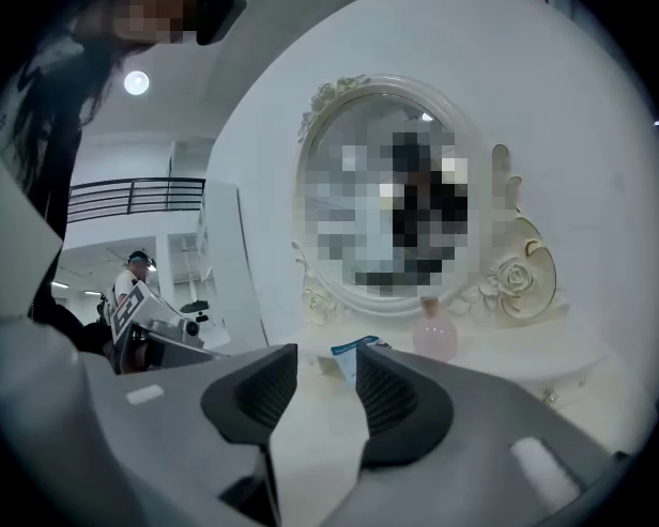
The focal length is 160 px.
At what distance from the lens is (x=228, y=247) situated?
99.9cm

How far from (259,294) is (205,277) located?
74.3 cm

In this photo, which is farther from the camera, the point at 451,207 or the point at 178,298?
the point at 178,298

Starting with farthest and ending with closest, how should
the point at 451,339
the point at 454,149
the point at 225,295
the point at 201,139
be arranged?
the point at 201,139 → the point at 225,295 → the point at 454,149 → the point at 451,339

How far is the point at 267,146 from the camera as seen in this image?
753 mm

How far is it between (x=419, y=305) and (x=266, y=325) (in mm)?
986

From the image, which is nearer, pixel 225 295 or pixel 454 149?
pixel 454 149

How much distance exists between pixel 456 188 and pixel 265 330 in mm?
1207

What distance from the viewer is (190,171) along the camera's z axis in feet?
9.773

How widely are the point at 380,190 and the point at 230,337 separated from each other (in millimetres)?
1115

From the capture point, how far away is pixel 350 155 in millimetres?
418

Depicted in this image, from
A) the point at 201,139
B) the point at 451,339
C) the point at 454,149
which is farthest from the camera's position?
the point at 201,139

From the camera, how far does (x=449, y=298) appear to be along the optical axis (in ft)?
0.866

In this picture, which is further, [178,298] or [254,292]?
[178,298]

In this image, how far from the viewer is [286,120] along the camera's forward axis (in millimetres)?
616

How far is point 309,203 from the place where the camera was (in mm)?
531

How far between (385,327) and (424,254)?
189 millimetres

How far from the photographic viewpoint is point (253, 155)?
90.3cm

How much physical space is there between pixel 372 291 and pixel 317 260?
19.5 cm

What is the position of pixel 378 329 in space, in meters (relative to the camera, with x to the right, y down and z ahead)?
(0.120, 0.162, 0.374)

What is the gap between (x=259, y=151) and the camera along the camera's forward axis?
83.2 cm

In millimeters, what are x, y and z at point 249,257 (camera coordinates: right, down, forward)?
(-550, -45, 1053)

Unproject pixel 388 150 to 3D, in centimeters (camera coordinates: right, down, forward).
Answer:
(14.9, -28.3, 34.6)
